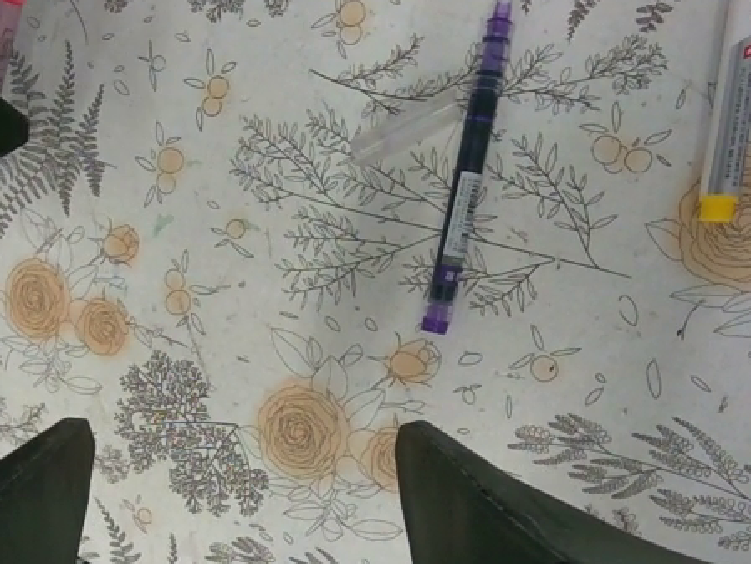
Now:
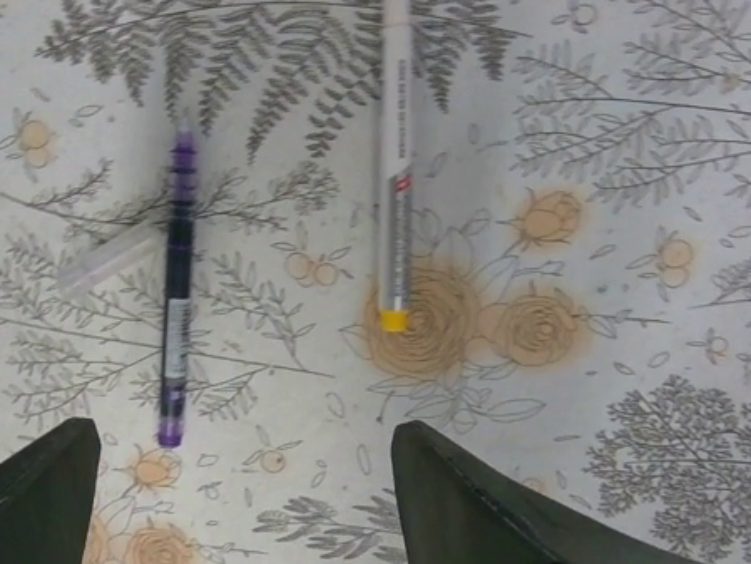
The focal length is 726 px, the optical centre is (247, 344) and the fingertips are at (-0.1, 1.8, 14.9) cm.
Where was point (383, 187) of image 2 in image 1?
[725, 58]
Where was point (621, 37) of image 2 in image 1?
out of view
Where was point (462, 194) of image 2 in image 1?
out of view
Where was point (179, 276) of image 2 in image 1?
[475, 149]
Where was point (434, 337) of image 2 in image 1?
out of view
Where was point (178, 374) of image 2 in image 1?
[456, 253]
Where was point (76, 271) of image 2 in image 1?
[364, 139]
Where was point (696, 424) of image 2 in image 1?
out of view
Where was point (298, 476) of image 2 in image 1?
[571, 389]
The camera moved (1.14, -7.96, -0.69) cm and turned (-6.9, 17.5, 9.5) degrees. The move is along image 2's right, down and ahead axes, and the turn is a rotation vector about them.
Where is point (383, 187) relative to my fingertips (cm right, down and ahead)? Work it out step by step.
Match in image 1: (725, 58)
Lens distortion: small
Corrected for the turn = (725, 58) rotated by (6.9, -17.5, -9.5) degrees = (418, -57)
Disparity in y = -57 − 187 = -244 px
Pixels from centre = -57 − 344 = -401 px
Depth = (focal length × move down − pixels from centre × move ahead) ÷ disparity = (726 × (-7.96) − (-401) × (-0.69)) ÷ (-244) = (-5778.96 − 276.69) ÷ (-244) = -6055.65 ÷ (-244) = 24.8 cm
Right of the camera = (x − centre x) × depth ÷ focal length = (383 − 247) × 24.8 ÷ 726 = 4.6 cm
Down from the camera = (y − centre y) × depth ÷ focal length = (187 − 344) × 24.8 ÷ 726 = -5.4 cm
Offset = (right, down, depth) − fingertips = (4.6, -5.4, 24.8) − (-0.1, 1.8, 14.9) = (4.7, -7.2, 9.9) cm
Between the fingers? no
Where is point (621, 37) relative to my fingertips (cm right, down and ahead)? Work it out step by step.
Match in image 1: out of view, so can't triangulate
Depth by eye ≈ 23.0 cm
Right of the camera ≈ 12.0 cm
Down from the camera ≈ -9.8 cm
Offset = (right, down, depth) − fingertips = (12.0, -9.8, 23.0) − (-0.1, 1.8, 14.9) = (12.1, -11.6, 8.1) cm
Between the fingers? no
